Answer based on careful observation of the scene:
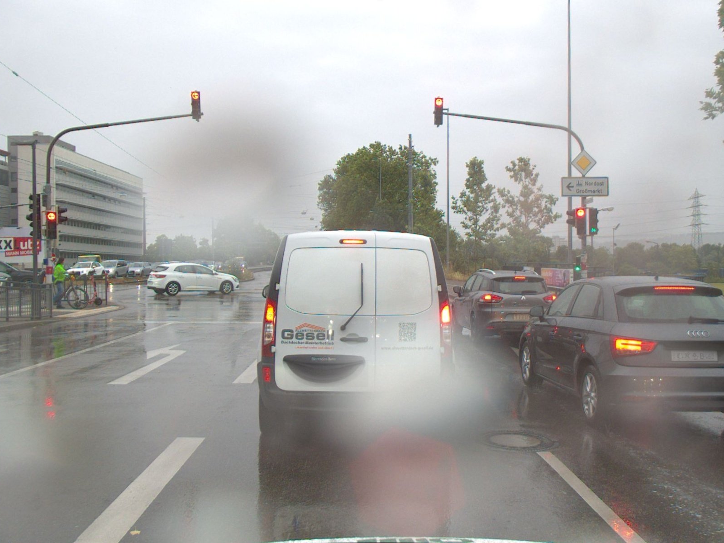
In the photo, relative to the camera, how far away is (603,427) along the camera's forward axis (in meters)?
6.83

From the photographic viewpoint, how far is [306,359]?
614 centimetres

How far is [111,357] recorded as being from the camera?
473 inches

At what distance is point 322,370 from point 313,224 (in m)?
1.18

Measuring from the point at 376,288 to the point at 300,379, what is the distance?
38.1 inches

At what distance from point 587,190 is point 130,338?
15108 mm

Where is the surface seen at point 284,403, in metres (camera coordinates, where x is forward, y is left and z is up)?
(6.09, 0.64, -1.04)

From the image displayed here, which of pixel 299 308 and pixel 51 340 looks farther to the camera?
pixel 51 340

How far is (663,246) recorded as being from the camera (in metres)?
22.8

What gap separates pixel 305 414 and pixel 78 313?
59.5ft

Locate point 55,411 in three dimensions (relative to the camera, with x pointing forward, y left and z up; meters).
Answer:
(23.26, 9.65, -4.21)

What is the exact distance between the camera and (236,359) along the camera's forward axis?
6139mm

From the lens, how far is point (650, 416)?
6.65 m

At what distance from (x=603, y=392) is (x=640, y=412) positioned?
47 cm

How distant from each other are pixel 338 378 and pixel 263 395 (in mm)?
631

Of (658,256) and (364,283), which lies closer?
(364,283)

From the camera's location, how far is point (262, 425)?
6.02m

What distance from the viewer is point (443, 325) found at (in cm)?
622

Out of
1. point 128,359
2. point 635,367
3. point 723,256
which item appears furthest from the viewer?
point 723,256

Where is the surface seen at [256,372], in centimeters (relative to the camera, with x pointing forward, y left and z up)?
(610, 87, -80)

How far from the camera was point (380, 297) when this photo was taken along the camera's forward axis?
6127 mm

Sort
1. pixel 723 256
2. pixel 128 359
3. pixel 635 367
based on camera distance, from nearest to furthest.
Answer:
pixel 635 367
pixel 128 359
pixel 723 256

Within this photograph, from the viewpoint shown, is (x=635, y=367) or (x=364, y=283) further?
(x=635, y=367)
